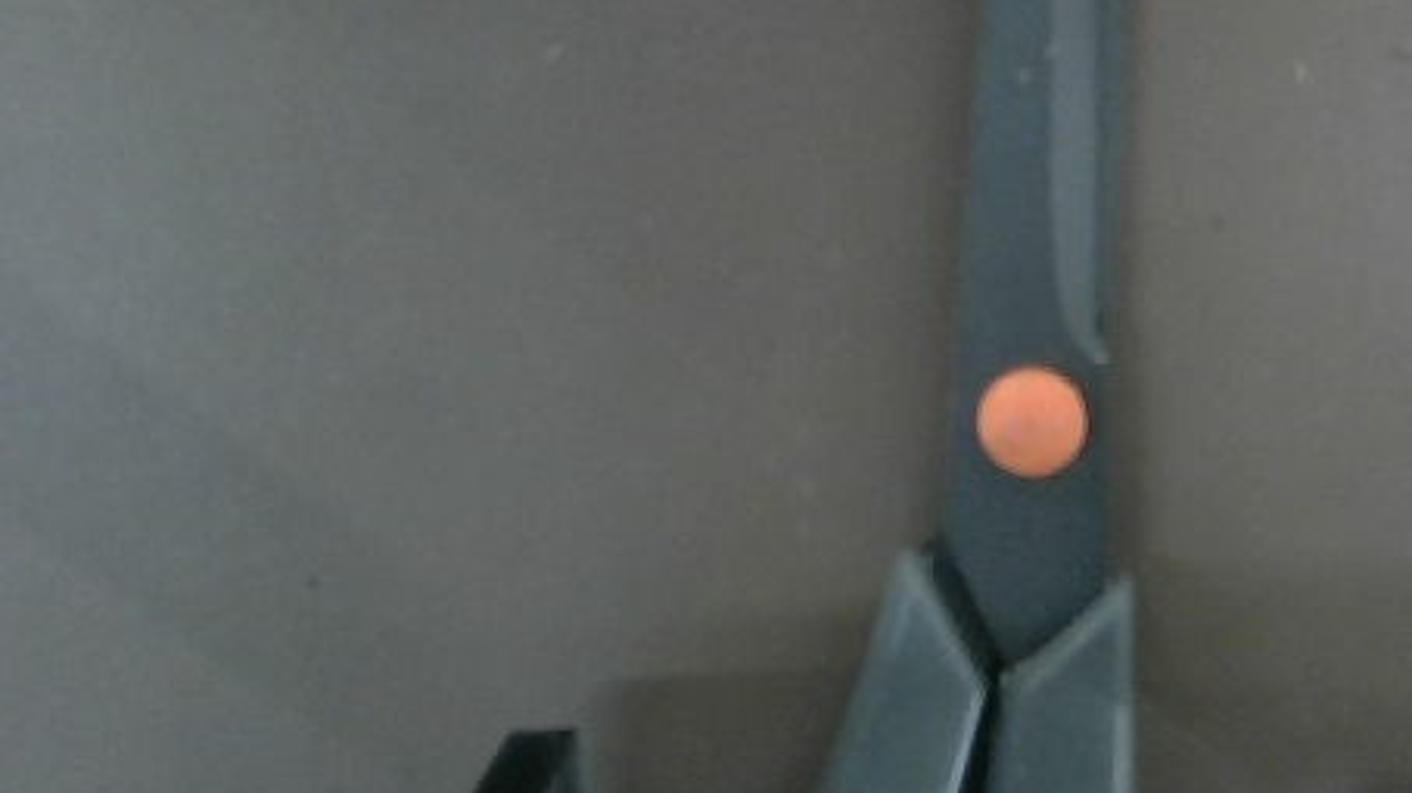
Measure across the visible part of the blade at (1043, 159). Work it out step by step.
Real span ≈ 1.2 cm
Opposite edges: (975, 156), (1111, 162)
Apparent span = √((1111 - 975)² + (162 - 156)²) = 136 px
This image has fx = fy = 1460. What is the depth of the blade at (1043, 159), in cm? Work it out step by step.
Depth = focal length · real span / apparent span = 1460 · 1.2 / 136 = 12.9 cm
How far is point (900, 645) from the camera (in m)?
0.136
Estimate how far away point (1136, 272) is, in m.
0.136
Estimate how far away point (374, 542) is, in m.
0.144
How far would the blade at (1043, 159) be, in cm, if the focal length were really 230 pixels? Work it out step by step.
Depth = focal length · real span / apparent span = 230 · 1.2 / 136 = 2.0 cm
